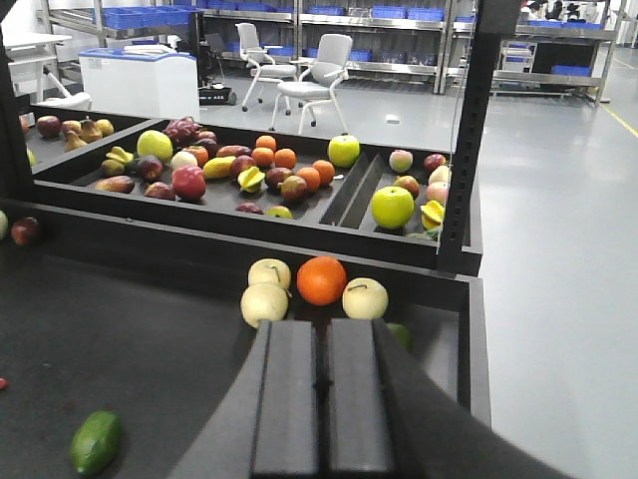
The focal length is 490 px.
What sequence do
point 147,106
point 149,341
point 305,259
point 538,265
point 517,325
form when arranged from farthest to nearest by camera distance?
point 147,106, point 538,265, point 517,325, point 305,259, point 149,341

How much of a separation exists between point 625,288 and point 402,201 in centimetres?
174.2

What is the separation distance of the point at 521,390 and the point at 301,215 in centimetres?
103.4

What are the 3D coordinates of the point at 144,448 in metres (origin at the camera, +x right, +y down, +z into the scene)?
(-0.225, 0.290, 0.640)

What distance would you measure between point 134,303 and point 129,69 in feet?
8.31

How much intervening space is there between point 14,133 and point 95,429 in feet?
2.77

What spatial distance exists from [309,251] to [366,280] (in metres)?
0.15

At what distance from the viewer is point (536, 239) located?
2.79 m

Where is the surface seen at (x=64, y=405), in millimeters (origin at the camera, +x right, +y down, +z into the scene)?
(-357, 256, 697)

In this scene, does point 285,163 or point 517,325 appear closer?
point 285,163

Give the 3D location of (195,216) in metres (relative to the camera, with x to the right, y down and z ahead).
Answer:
(-0.287, -0.018, 1.152)

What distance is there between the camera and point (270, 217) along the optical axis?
3.674 feet

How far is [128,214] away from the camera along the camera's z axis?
3.932 ft

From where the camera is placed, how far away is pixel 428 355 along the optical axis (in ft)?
2.71

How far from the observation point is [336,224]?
1.26 meters

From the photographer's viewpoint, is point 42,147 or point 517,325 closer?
point 42,147

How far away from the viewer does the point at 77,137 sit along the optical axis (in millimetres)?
1631

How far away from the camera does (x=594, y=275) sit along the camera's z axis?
8.069 feet

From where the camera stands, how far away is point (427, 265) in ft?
3.43

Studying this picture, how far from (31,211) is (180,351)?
58.4 centimetres

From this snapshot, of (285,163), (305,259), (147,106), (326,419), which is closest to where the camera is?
(326,419)

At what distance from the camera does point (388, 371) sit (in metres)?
0.10

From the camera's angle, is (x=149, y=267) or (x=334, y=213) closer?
(x=149, y=267)
